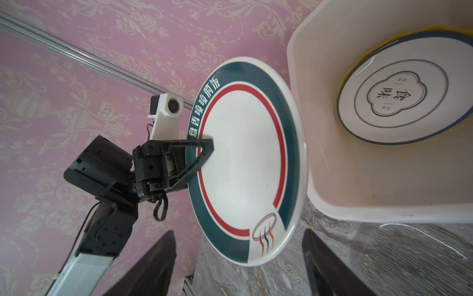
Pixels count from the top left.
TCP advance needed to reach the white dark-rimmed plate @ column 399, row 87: 0.232 meters
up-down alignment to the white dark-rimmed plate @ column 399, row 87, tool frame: 0.041 meters up
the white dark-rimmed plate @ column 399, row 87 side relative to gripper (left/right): right
